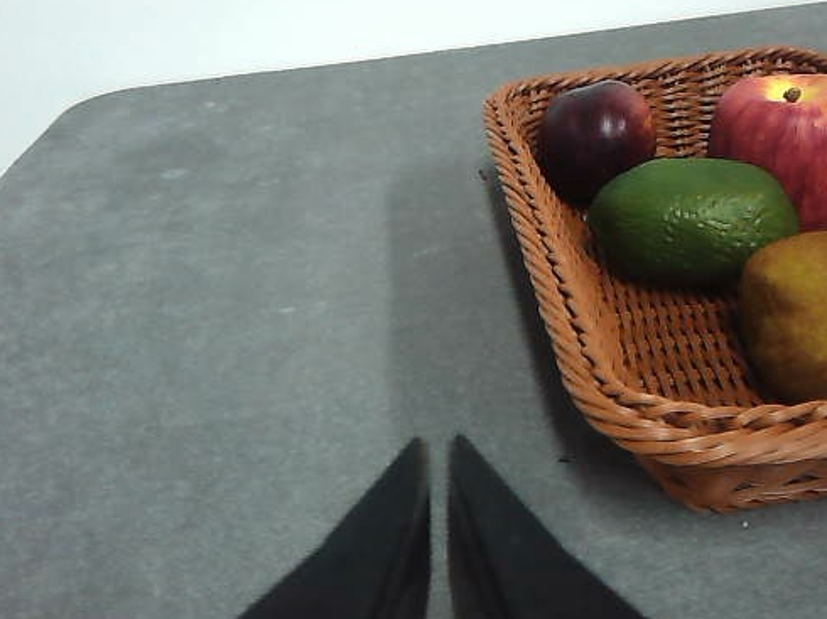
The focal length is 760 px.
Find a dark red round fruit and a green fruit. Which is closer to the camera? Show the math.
Dark red round fruit: pixel (598, 132), depth ≈ 37.6 cm
Green fruit: pixel (675, 223), depth ≈ 30.7 cm
Depths: 30.7 < 37.6
Answer: green fruit
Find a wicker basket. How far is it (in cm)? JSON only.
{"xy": [650, 360], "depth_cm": 29.9}
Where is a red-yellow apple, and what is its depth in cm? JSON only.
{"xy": [804, 127], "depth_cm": 32.6}
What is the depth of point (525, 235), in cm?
29.5
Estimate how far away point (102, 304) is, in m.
0.40
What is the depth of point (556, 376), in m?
0.31
